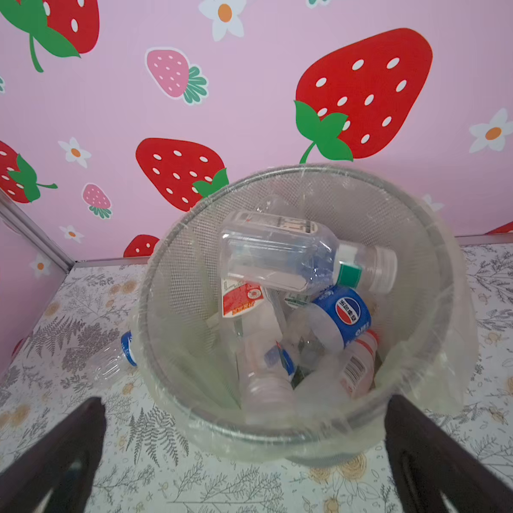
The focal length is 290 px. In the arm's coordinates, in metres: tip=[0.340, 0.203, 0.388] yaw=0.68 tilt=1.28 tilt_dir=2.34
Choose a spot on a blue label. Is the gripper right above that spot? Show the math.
Blue label: pixel (340, 302)
Where the gripper would land: below the image
Gap right in the image ≈ 0.058 m
Gap up in the image ≈ 0.141 m
Image right, in the arm's axes = (cos(yaw), sin(yaw)) = (cos(0.68), sin(0.68)) = (0.778, 0.629)
Image up, in the arm's axes = (-sin(yaw), cos(yaw)) = (-0.629, 0.778)
Move = gap right · image right + gap up · image up = 0.058 · (0.778, 0.629) + 0.141 · (-0.629, 0.778) = (-0.044, 0.146) m
Target = tip + move = (0.340, 0.203) + (-0.044, 0.146) = (0.296, 0.349) m
Length of the move = √((-0.044)² + 0.146²) = 0.152 m
Lined up (within 0.02 m)? 0.152 ≥ 0.02, so no
